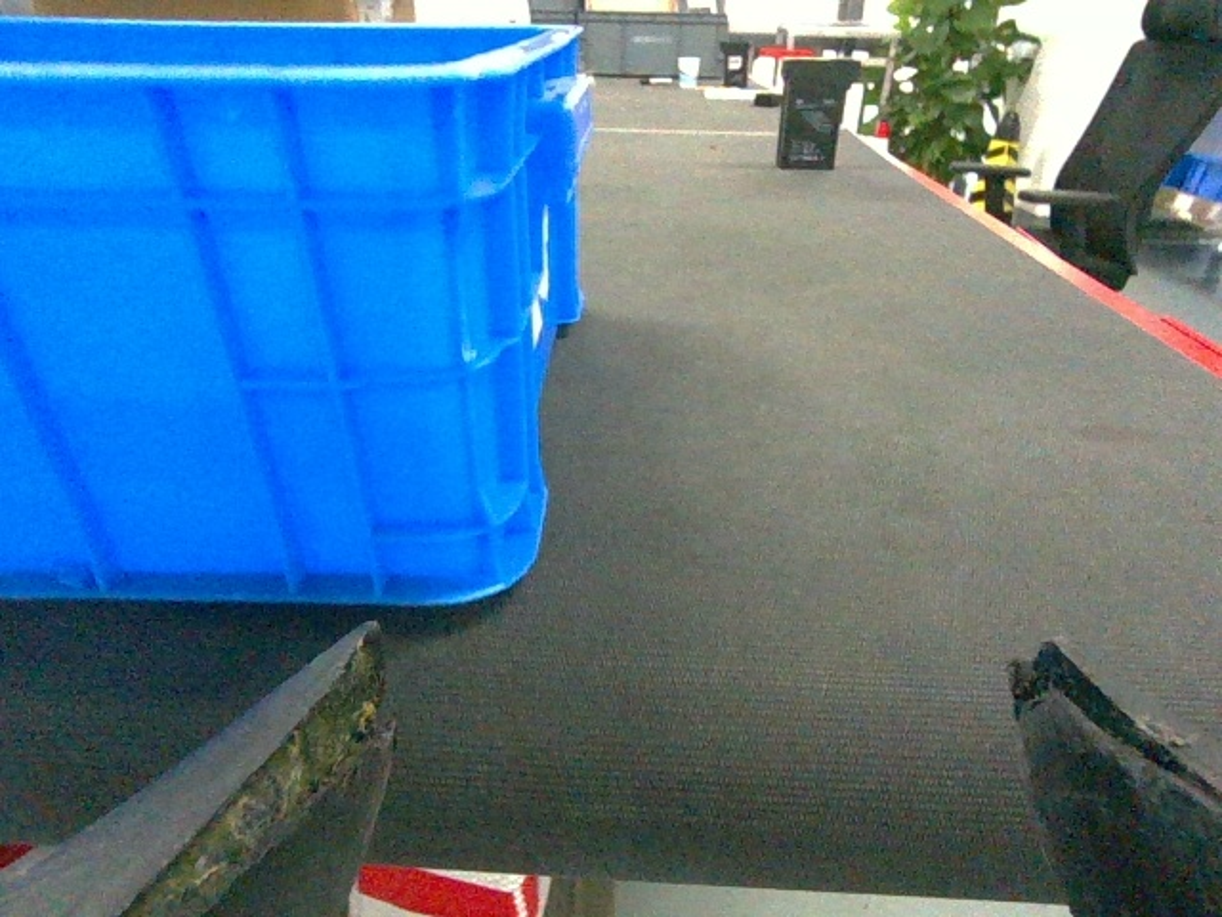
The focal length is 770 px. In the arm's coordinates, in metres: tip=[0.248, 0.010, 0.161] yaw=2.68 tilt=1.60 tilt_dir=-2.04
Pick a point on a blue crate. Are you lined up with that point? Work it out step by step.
Blue crate: pixel (291, 239)
Going straight down, the gripper lands: below the image
Error right in the image: about -0.097 m
Error up in the image: about 0.125 m
Image right, in the arm's axes = (cos(yaw), sin(yaw)) = (cos(2.68), sin(2.68)) = (-0.895, 0.445)
Image up, in the arm's axes = (-sin(yaw), cos(yaw)) = (-0.445, -0.895)
Move = error right * image right + error up * image up = -0.097 * (-0.895, 0.445) + 0.125 * (-0.445, -0.895) = (0.031, -0.155) m
Goal = tip + move = (0.248, 0.010) + (0.031, -0.155) = (0.279, -0.145) m
Distance to move = sqrt(0.031^2 + (-0.155)^2) = 0.158 m
Lined up (within 0.02 m)? 0.158 >= 0.02, so no
